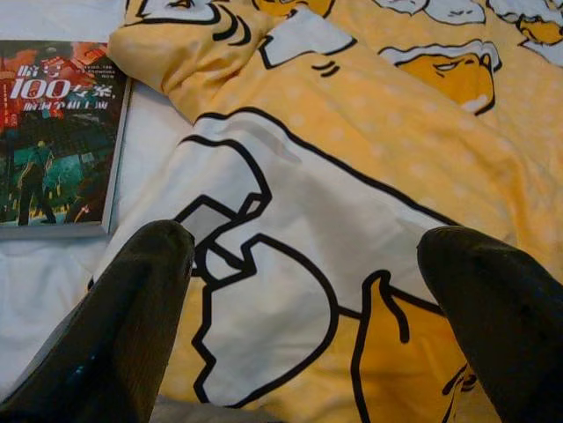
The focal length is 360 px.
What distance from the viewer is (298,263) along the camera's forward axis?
0.785 ft

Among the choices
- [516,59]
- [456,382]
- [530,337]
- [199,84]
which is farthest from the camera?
[516,59]

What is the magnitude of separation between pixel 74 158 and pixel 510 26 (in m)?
0.57

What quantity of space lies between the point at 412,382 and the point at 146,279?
0.21 m

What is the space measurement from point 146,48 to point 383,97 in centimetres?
19.1

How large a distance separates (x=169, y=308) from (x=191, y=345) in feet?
0.52

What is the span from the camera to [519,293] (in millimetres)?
66

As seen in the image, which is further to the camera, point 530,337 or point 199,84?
point 199,84

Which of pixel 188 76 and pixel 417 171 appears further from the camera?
pixel 188 76

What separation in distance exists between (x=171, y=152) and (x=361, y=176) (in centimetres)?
14.8

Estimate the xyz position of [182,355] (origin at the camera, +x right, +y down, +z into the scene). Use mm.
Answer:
(-60, 91, 223)

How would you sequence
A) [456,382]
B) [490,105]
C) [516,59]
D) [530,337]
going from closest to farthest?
[530,337] → [456,382] → [490,105] → [516,59]

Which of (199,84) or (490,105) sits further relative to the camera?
(490,105)

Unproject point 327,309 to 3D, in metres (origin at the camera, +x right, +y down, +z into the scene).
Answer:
(0.033, 0.067, 0.242)

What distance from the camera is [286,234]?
0.24 m

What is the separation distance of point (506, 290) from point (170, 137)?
0.27 meters

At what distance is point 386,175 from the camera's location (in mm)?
237

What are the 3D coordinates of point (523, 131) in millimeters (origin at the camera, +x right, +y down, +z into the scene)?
(239, -77, 347)

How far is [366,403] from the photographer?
0.784ft

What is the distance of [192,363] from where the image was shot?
22.5 cm

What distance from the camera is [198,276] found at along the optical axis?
229 millimetres

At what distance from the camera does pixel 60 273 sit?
23.3 centimetres

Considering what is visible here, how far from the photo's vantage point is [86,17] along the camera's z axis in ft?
1.26
